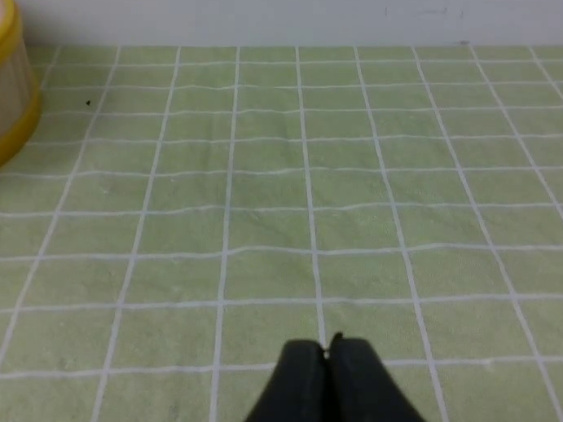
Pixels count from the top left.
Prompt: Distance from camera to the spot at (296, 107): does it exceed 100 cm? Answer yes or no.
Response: No.

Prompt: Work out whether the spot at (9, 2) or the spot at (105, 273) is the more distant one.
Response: The spot at (9, 2).

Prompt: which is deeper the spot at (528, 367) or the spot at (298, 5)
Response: The spot at (298, 5).

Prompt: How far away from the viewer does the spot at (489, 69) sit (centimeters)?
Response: Roughly 57.0 cm.

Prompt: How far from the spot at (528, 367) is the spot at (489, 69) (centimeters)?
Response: Roughly 31.1 cm.

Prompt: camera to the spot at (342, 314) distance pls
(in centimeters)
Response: Roughly 34.9 cm.

